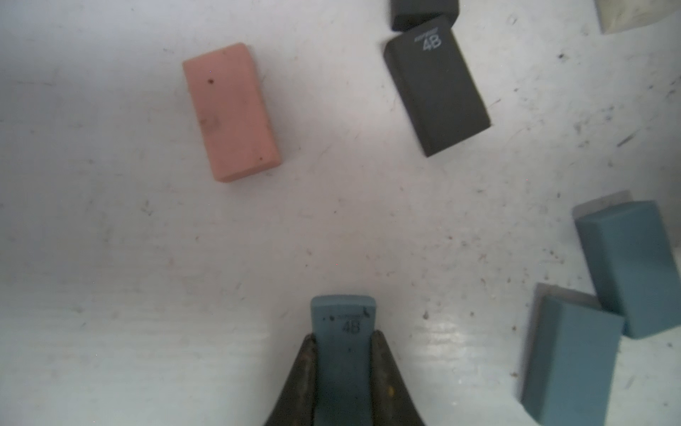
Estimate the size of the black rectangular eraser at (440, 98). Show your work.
Real size: about 4.3 cm
Edges: (411, 29), (459, 141)
Size in pixels = sqrt((459 - 411)^2 + (141 - 29)^2) = 122 px
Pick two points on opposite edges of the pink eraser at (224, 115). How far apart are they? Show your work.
Real size: about 2.5 cm
Edges: (199, 122), (264, 104)
Size in pixels = sqrt((264 - 199)^2 + (122 - 104)^2) = 67 px
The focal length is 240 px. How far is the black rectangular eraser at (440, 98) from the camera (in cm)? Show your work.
Distance from the camera = focal length * real size / size in pixels = 240 * 4.3 / 122 = 8.5 cm
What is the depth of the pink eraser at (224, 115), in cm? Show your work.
Distance from the camera = focal length * real size / size in pixels = 240 * 2.5 / 67 = 9.0 cm
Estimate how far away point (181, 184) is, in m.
0.097
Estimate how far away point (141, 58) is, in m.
0.098
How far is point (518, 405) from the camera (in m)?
0.095
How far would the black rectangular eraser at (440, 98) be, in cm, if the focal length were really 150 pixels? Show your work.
Distance from the camera = focal length * real size / size in pixels = 150 * 4.3 / 122 = 5.3 cm
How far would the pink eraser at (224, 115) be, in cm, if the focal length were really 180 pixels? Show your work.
Distance from the camera = focal length * real size / size in pixels = 180 * 2.5 / 67 = 6.7 cm
